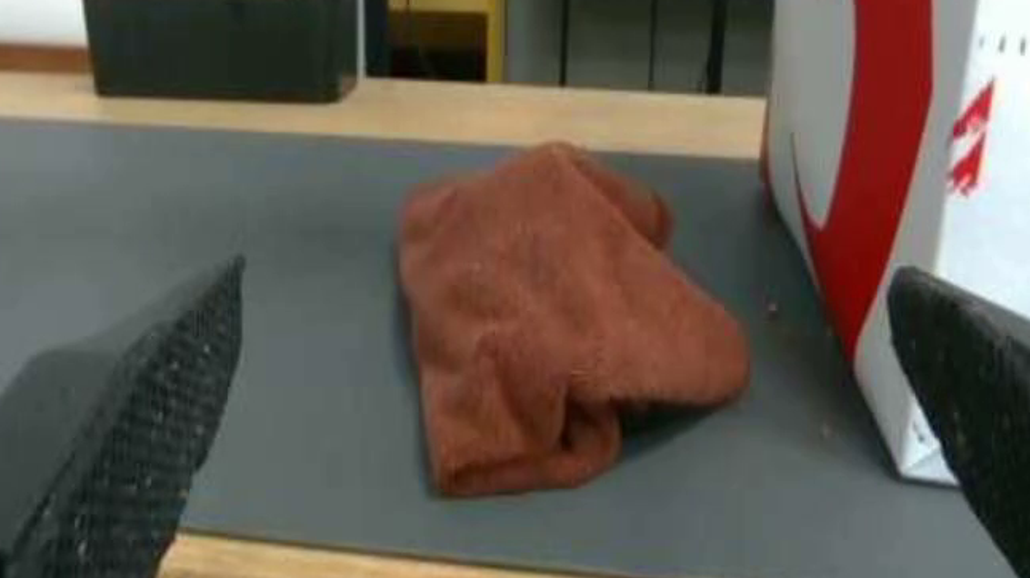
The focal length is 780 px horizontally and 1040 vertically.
Edge to edge, the towel spans 8.9 centimetres.
The towel appears at a camera distance of 22.7 centimetres.
